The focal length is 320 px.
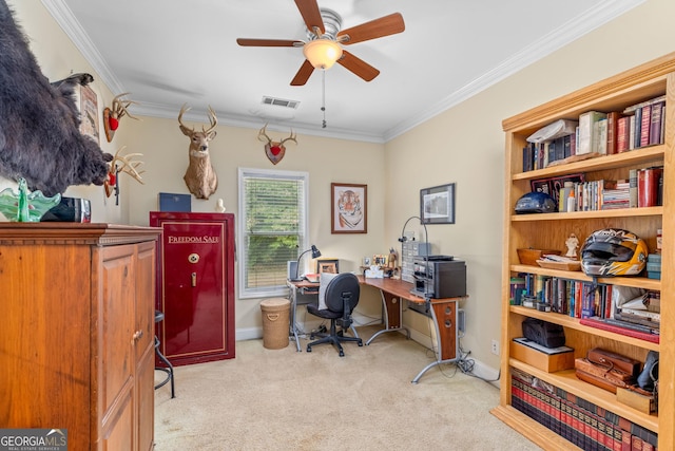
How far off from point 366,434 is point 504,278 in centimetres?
149

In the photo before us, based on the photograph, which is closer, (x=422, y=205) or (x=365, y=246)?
(x=422, y=205)

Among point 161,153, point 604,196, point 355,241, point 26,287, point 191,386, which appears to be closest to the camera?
point 26,287

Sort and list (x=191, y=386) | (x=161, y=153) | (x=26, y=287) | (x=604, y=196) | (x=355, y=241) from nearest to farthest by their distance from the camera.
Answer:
(x=26, y=287), (x=604, y=196), (x=191, y=386), (x=161, y=153), (x=355, y=241)

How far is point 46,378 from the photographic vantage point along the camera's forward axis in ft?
3.34

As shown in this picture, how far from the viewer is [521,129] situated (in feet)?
7.63

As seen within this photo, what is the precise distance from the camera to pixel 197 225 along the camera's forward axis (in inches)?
131

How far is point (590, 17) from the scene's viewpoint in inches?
82.8

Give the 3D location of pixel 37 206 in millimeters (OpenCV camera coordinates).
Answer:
(-1100, -70, 1188)

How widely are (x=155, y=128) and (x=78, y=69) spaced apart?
1.30m

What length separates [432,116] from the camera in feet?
12.1

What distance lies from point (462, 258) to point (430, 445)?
67.7 inches

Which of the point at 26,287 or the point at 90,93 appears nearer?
the point at 26,287

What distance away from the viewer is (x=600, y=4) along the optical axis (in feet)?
6.60

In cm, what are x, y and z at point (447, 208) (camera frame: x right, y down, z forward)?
(117, -18, 343)

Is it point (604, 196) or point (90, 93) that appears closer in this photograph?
point (604, 196)

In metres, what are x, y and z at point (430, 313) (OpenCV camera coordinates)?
(0.85, 0.80, 2.95)

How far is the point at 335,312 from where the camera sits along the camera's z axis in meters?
3.56

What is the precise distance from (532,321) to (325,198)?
110 inches

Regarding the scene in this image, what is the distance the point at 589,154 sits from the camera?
6.35 ft

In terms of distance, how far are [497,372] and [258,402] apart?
2.06m

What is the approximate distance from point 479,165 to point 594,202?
1.17m

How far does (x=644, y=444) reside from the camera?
1.68 meters
